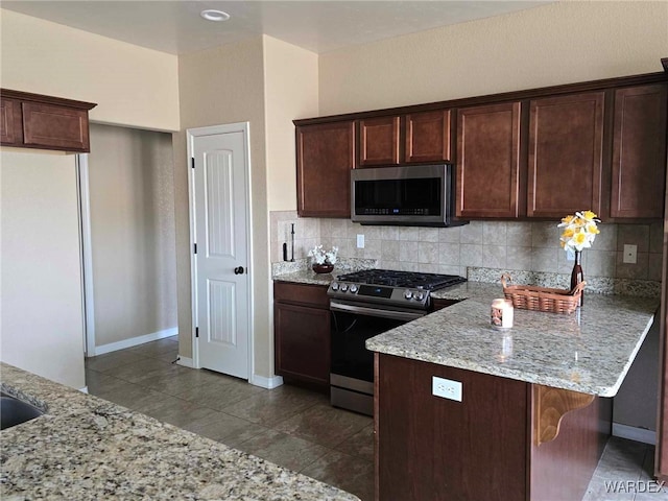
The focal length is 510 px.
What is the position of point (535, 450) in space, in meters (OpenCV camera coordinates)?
(0.73, 0.72, 1.84)

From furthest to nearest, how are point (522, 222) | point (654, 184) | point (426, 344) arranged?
point (522, 222) > point (654, 184) > point (426, 344)

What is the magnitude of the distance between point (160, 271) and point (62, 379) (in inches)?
77.4

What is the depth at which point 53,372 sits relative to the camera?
3711mm

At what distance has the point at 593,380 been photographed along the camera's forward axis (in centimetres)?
168

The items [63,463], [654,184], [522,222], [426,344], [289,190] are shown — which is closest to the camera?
[63,463]

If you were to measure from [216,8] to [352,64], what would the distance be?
4.26 feet

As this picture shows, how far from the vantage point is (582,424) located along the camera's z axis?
7.93ft

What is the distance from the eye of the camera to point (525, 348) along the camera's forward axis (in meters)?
2.04

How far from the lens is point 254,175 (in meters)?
4.08

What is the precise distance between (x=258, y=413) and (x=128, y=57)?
2.97 meters

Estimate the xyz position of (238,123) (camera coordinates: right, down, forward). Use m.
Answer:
(-0.77, -1.02, 4.13)

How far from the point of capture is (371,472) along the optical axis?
2828 millimetres

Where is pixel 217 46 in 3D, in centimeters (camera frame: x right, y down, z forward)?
(-96, -168, 420)

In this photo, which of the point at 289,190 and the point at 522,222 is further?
the point at 289,190

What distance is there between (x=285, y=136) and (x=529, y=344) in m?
2.74

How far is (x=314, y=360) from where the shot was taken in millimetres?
3910

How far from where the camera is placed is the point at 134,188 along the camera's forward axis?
5320mm

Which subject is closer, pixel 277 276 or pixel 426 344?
pixel 426 344

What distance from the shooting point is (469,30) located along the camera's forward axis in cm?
367

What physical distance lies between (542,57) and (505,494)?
2764 mm

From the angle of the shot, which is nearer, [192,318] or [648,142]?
[648,142]

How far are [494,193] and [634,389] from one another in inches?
59.1
